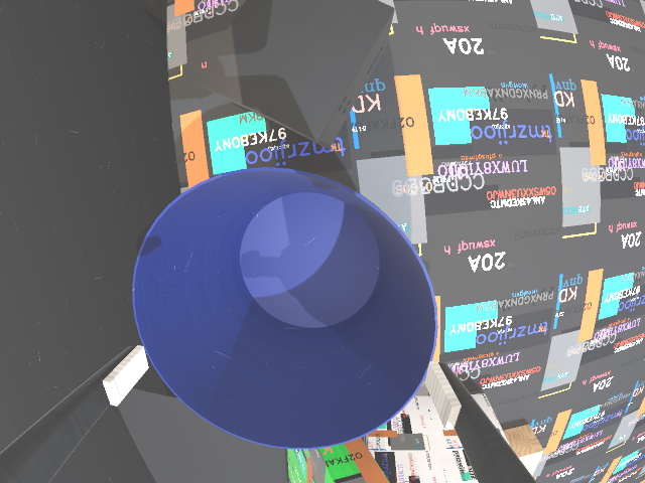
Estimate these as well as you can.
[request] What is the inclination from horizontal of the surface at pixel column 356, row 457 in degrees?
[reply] 90 degrees
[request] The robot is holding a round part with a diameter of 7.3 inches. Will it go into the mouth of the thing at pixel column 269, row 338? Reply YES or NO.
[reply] NO
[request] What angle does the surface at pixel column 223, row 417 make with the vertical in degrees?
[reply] 2 degrees
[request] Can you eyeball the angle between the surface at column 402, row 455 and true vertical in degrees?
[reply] 0 degrees
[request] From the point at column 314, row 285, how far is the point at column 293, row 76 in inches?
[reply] 5.4 inches
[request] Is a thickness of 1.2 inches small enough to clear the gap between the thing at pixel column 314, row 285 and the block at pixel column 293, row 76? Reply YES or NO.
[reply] NO
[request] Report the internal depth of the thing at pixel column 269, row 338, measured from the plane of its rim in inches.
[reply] 4.1 inches
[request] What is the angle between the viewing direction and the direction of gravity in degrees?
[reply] 14 degrees
